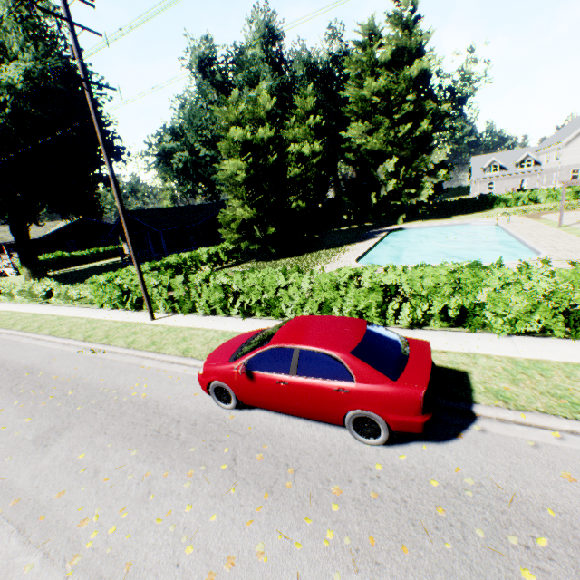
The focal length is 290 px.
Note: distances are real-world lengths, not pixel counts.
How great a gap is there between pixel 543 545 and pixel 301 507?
277cm

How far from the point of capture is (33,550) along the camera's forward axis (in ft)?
12.8

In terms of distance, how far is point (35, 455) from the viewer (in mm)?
5629

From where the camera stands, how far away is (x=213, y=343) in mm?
9281

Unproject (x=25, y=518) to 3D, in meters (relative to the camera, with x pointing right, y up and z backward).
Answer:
(-3.97, -3.44, -4.36)

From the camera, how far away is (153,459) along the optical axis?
5129 mm

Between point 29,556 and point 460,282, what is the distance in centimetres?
947

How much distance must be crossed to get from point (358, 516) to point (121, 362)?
26.8ft

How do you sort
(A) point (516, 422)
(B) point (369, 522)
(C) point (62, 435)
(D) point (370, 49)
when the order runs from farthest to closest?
(D) point (370, 49), (C) point (62, 435), (A) point (516, 422), (B) point (369, 522)

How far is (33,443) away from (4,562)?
2698 millimetres

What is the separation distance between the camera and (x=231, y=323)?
35.7ft

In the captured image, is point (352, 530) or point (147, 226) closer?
point (352, 530)

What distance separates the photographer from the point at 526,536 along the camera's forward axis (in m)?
3.32

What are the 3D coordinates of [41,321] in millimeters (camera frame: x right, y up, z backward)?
(-12626, -1587, -14719)

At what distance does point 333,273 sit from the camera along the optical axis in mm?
9016

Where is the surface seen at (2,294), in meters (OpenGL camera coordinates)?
(-20.59, -0.36, -20.75)

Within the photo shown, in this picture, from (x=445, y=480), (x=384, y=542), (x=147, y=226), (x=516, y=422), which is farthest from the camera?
(x=147, y=226)

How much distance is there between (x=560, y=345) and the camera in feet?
21.9

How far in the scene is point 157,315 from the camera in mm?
13008

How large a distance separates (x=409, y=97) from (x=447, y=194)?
55.1m

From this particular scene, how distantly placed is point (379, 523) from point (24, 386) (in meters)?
10.0

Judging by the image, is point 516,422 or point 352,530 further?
point 516,422

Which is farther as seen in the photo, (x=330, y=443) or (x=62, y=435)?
(x=62, y=435)
